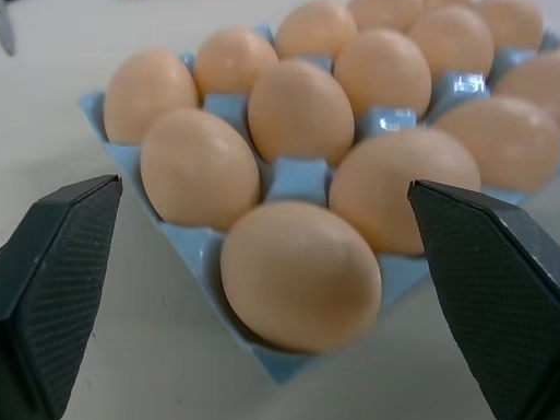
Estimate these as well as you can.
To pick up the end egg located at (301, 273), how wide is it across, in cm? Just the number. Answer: 4.3
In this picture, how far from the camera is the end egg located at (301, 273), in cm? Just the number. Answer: 10.8
